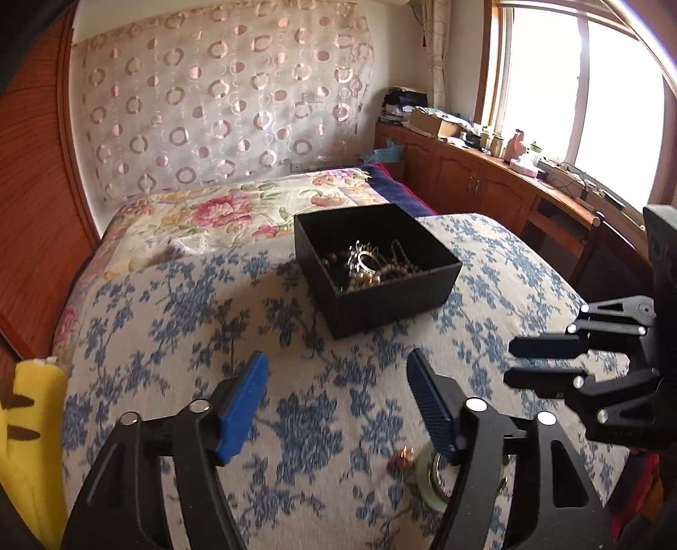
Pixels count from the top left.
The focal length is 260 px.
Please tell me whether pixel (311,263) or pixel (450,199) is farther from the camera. Pixel (450,199) is the more distant one.
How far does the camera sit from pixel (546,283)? About 12.0 inches.
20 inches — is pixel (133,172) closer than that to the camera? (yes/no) no
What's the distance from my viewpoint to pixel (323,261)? Roughly 11.0 inches from the viewpoint.
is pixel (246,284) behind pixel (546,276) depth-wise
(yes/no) no
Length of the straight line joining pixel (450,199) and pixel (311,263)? Close to 62.4 inches.
